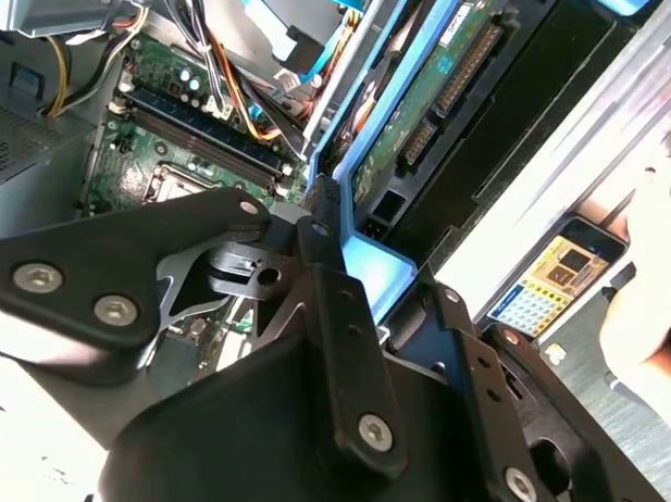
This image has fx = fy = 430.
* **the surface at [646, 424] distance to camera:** 183.0 centimetres
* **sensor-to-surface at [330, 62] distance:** 28.7 centimetres
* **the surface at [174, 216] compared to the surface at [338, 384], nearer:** the surface at [338, 384]
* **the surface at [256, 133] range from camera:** 33.4 centimetres
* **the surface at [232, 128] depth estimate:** 35.8 centimetres
